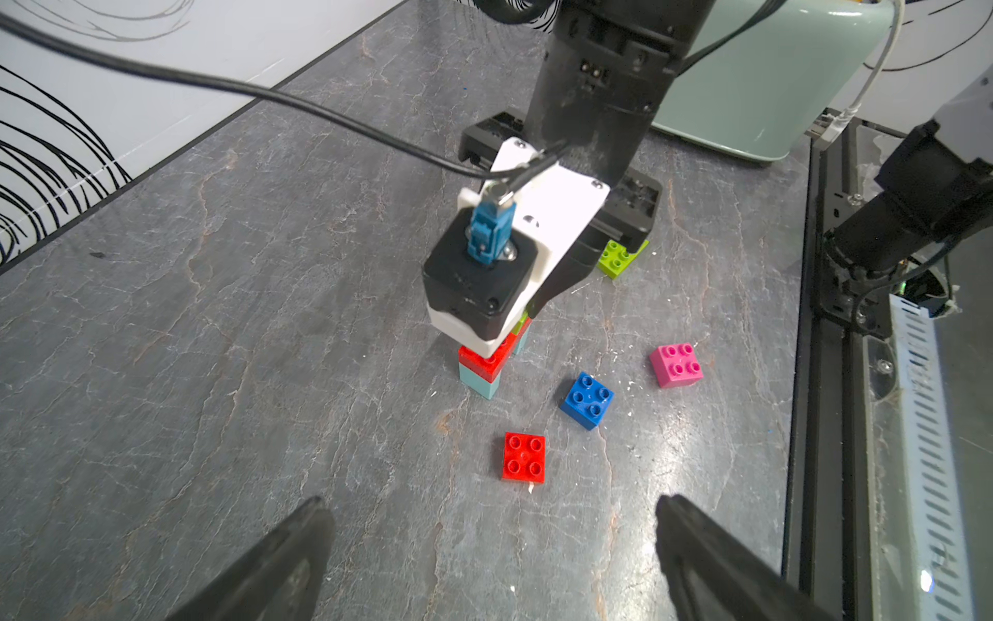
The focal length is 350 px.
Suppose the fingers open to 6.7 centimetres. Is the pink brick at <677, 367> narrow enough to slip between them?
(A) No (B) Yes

(B)

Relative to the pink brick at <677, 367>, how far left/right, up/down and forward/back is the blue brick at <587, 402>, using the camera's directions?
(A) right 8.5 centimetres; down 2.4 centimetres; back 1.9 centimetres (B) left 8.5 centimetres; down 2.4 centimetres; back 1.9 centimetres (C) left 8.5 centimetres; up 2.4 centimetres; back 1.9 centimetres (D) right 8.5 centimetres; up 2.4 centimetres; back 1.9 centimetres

(B)

